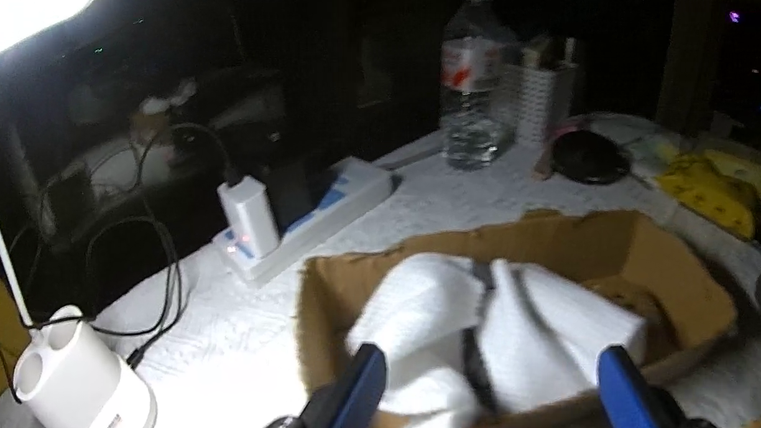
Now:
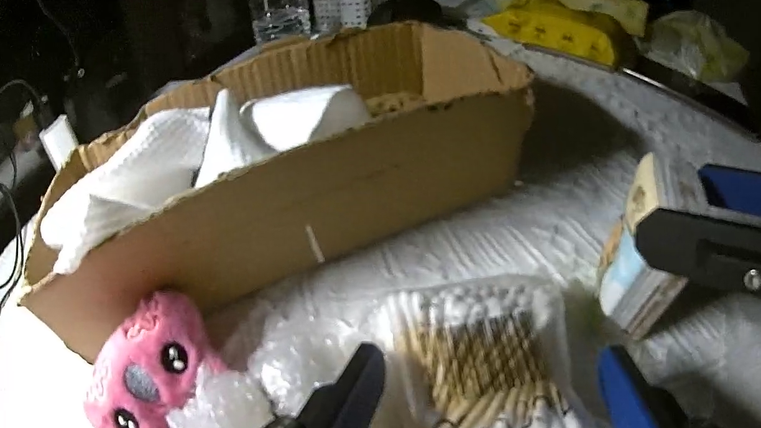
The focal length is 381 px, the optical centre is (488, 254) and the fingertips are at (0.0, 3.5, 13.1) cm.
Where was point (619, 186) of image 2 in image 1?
[753, 372]
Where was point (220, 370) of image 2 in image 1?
out of view
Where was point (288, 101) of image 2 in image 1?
[577, 303]
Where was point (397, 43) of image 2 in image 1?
[623, 228]
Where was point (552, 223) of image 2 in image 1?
[712, 399]
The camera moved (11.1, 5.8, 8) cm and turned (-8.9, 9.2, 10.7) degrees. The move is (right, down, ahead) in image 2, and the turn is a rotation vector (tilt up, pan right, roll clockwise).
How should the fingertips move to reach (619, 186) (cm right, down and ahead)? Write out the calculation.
Same point in image 1: (753, 372)
Lens distortion: too large to triangulate
Depth ≈ 22.2 cm
Right of the camera ≈ 8.1 cm
Down from the camera ≈ -4.1 cm
Offset = (right, down, depth) − fingertips = (8.1, -4.1, 22.2) − (0.0, 3.5, 13.1) = (8.1, -7.6, 9.1) cm
Between the fingers? no
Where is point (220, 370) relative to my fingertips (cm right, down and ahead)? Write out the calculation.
Same point in image 1: out of view, so can't triangulate
Depth ≈ 11.2 cm
Right of the camera ≈ -10.0 cm
Down from the camera ≈ 4.4 cm
Offset = (right, down, depth) − fingertips = (-10.0, 4.4, 11.2) − (0.0, 3.5, 13.1) = (-10.0, 0.9, -1.9) cm
Between the fingers? no
